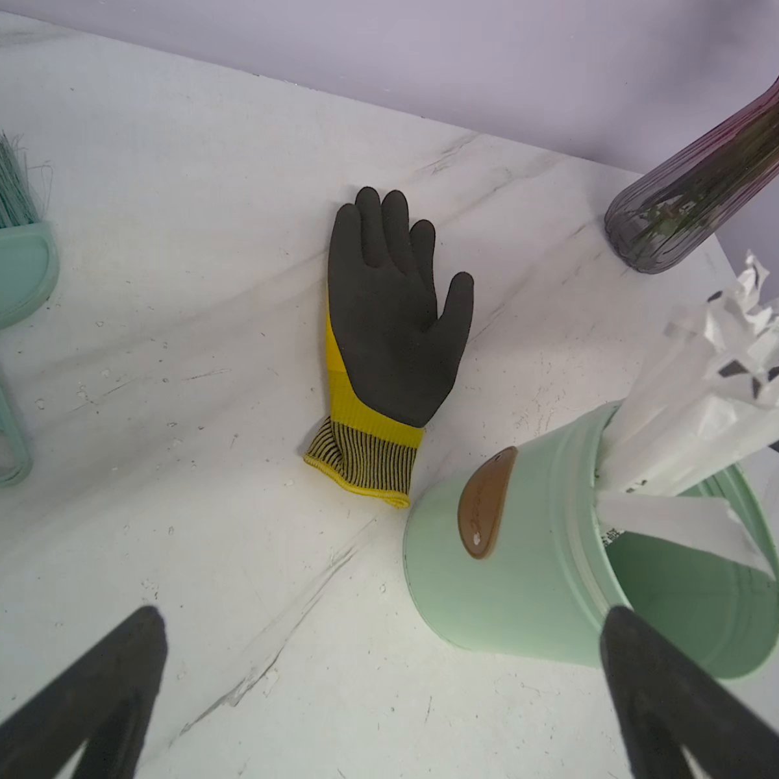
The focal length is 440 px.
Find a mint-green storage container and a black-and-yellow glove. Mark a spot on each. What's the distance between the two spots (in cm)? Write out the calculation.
Mint-green storage container: at (526, 602), depth ≈ 18.8 cm
Black-and-yellow glove: at (392, 347), depth ≈ 31.8 cm
Gap across the image ≈ 12.6 cm
Depth gap = 31.8 - 18.8 = 13.0 cm
Total distance = sqrt(gap across the image^2 + depth gap^2) = sqrt(12.6^2 + 13.0^2) = 18.1 cm
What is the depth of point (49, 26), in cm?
31.8
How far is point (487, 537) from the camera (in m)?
0.207
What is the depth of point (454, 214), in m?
0.428
